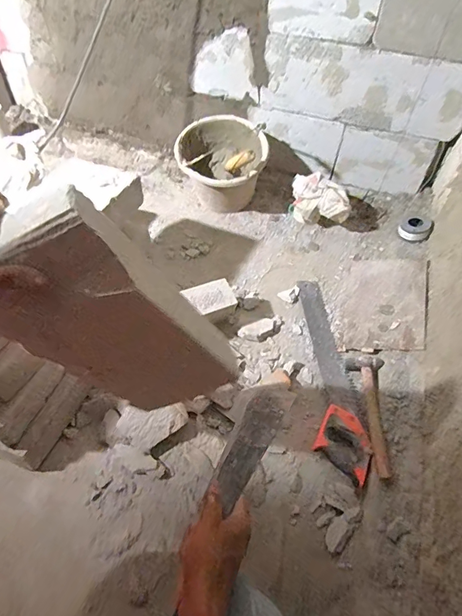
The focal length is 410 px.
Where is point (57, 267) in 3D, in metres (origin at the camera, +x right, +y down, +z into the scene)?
(-0.169, -0.039, 0.395)

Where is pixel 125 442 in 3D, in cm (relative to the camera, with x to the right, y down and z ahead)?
(-22.0, 28.1, 84.0)

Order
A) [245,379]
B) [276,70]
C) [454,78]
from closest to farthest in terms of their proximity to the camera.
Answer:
[245,379] → [454,78] → [276,70]

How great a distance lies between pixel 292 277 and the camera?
119.0cm

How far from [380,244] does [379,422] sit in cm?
60.1

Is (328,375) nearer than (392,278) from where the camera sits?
Yes

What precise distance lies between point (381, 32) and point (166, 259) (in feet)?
2.649

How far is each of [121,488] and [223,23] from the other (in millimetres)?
1215

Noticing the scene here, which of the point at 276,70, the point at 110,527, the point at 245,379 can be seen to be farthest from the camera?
the point at 276,70

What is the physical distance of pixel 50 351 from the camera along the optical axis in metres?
0.783

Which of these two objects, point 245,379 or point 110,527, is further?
point 245,379

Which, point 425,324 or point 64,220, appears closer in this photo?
point 64,220

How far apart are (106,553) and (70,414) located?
274 millimetres

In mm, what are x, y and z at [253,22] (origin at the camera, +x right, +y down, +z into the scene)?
(59, -777, 1134)

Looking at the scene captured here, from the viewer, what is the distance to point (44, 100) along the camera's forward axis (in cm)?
149.1

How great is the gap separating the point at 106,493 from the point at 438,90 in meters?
1.280

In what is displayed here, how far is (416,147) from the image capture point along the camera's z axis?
1.246 meters

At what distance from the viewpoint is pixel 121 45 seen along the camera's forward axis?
1273 mm

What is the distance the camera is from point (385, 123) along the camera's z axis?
48.16 inches

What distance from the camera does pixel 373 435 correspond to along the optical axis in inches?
34.28

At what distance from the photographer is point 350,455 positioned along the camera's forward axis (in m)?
0.845

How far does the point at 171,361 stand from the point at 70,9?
112.3cm

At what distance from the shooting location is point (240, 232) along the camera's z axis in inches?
51.29
